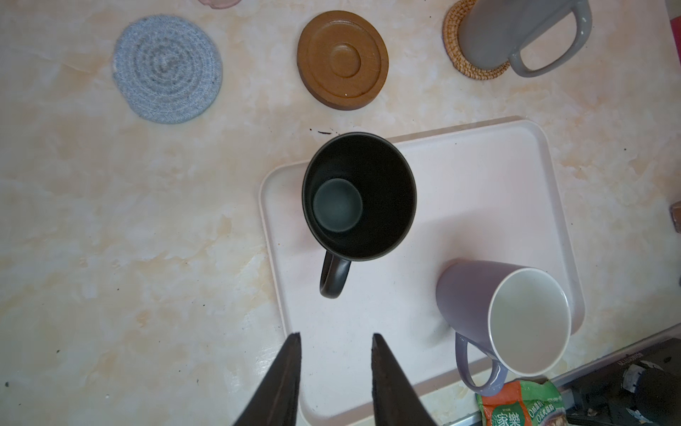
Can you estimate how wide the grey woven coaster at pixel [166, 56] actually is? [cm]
About 10 cm.
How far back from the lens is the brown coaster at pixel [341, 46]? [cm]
About 28 cm.
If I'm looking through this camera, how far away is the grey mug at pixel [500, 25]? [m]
About 0.26 m.
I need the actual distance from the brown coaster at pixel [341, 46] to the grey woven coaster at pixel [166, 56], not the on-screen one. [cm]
About 19 cm.
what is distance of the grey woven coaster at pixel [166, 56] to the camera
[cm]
About 25 cm.
